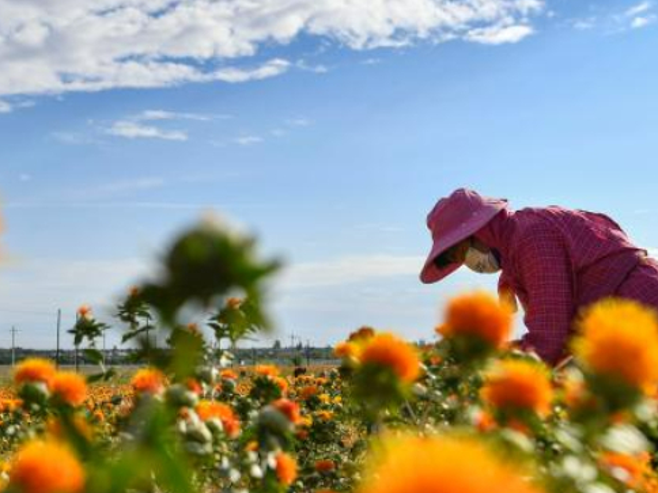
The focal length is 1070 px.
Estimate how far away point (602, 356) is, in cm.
126.0
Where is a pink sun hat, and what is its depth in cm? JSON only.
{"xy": [457, 226], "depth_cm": 307.9}
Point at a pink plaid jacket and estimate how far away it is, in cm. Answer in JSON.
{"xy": [592, 275], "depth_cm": 281.7}
